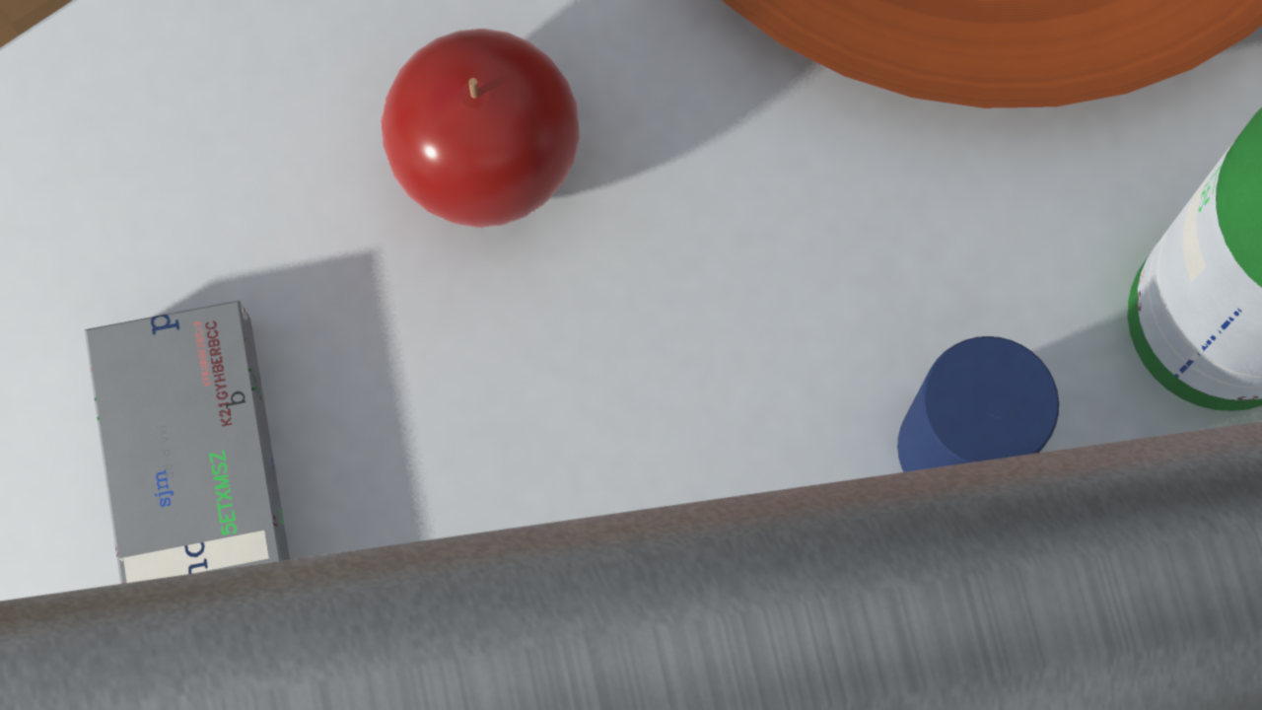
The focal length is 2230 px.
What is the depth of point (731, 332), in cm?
72.5
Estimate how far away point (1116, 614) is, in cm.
37.5
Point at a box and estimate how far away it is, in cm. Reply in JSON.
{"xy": [185, 443], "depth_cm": 69.1}
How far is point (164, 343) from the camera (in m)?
0.699
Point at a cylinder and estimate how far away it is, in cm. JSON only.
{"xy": [979, 406], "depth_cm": 65.4}
